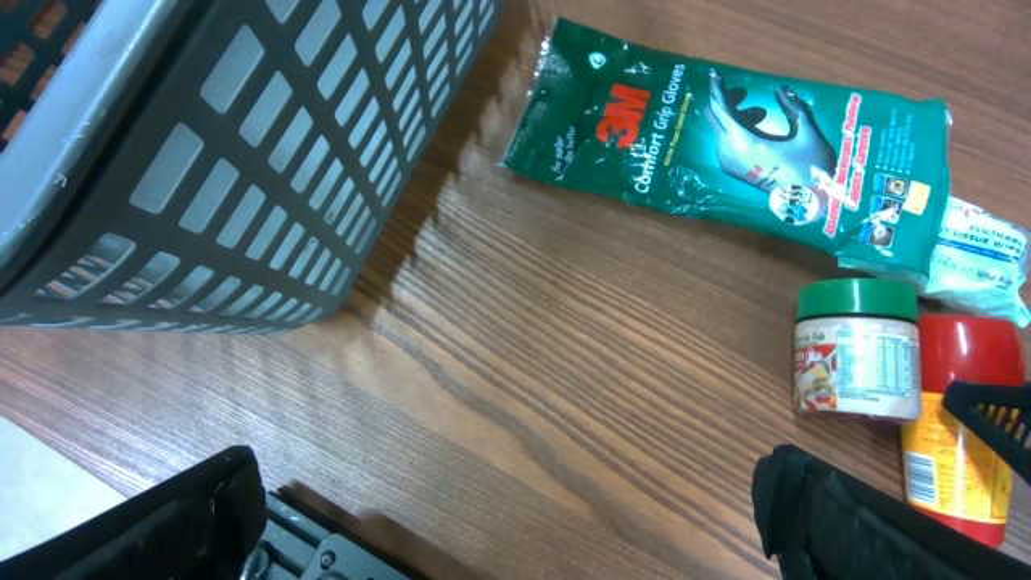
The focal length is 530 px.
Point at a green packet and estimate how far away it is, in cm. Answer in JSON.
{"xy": [803, 160], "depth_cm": 36.6}
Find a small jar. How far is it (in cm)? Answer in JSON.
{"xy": [857, 337], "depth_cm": 31.1}
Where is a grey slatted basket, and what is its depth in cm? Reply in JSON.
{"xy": [210, 216], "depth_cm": 18.2}
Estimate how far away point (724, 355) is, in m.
0.370
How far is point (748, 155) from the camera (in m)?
0.373
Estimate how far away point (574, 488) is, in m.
0.355
